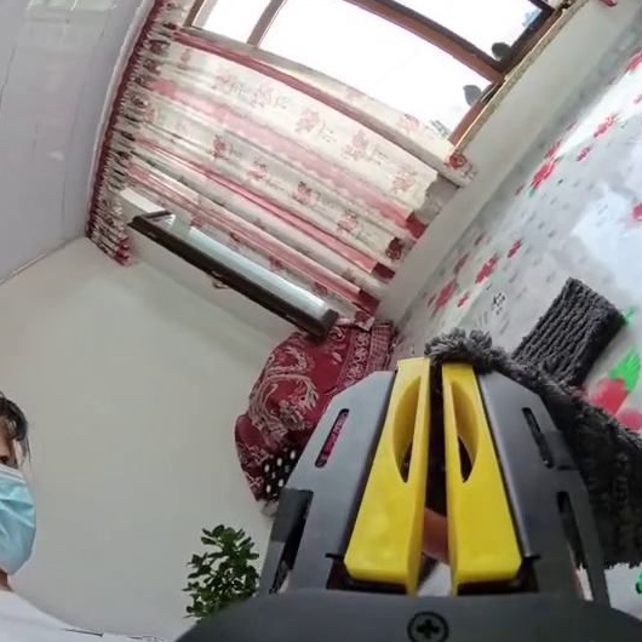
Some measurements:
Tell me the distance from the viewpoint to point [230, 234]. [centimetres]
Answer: ~244.1 cm
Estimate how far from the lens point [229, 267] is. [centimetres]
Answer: ~217.4 cm
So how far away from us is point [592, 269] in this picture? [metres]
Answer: ~0.561 m
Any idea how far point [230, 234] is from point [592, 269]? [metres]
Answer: ~2.289 m
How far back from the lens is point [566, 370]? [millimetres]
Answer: ~449 mm
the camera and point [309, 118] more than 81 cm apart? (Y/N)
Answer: Y
